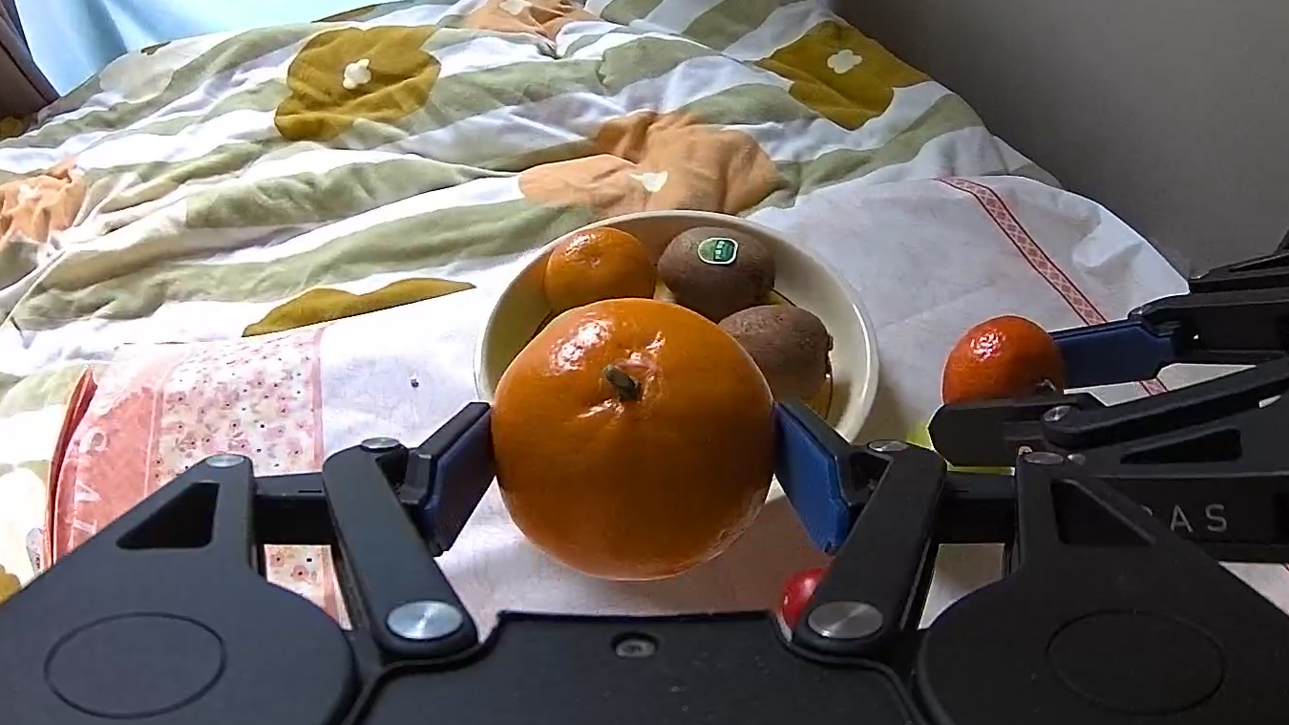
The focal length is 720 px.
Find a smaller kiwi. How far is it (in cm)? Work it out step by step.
Pixel: (787, 343)
Endpoints: (757, 306), (820, 388)
Size in pixels = √((820 − 757)² + (388 − 306)²) = 103 px
Actual size ≈ 5.0 cm
Distance = focal length × actual size ÷ size in pixels = 720 × 5.0 ÷ 103 = 35.0 cm
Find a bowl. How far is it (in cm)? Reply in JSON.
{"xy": [802, 278], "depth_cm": 39.5}
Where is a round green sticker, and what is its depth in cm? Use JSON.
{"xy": [718, 248], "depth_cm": 38.2}
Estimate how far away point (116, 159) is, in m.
0.85
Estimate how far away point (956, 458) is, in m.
0.18
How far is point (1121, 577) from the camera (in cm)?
5.8
